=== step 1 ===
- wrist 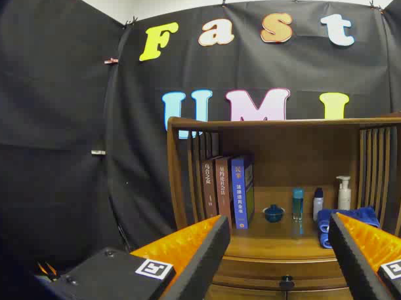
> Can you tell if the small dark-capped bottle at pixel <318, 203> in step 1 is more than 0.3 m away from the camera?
Yes
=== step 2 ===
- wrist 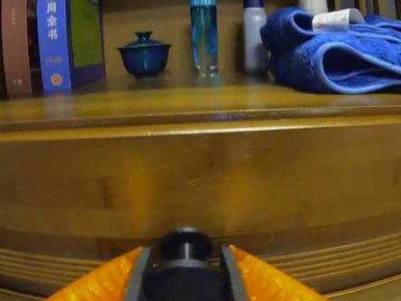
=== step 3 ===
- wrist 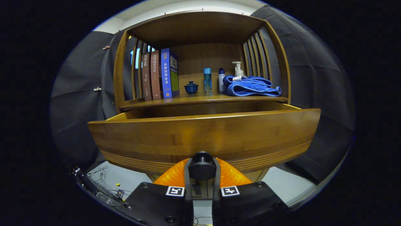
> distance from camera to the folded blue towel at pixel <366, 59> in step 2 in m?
I'd say 0.172 m.
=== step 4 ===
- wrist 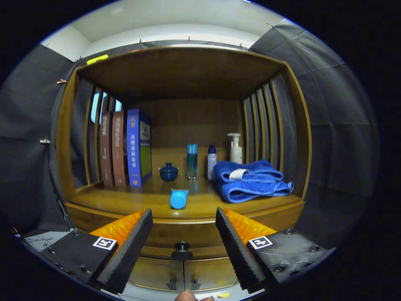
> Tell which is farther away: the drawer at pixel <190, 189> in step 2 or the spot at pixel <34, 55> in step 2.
The spot at pixel <34, 55> in step 2.
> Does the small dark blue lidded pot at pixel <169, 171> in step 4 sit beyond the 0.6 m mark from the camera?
No
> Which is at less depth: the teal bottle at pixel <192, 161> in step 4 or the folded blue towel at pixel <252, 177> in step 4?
The folded blue towel is in front.
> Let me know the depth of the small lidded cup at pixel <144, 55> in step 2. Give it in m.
Approximately 0.351 m.
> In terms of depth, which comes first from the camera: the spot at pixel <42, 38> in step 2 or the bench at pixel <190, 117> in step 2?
The bench at pixel <190, 117> in step 2 is closer to the camera.
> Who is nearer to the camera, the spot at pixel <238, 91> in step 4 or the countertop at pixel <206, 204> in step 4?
Closer: the countertop at pixel <206, 204> in step 4
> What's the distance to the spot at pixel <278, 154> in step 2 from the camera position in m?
It's roughly 0.147 m from the lens.
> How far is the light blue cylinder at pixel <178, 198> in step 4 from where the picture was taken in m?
Roughly 0.241 m.
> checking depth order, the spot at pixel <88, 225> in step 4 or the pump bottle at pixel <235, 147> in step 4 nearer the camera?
The spot at pixel <88, 225> in step 4, by the look of it.
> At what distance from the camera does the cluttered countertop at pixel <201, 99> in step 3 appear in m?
0.262 m from the camera.
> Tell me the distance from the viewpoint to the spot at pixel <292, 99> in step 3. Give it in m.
Estimated at 0.616 m.
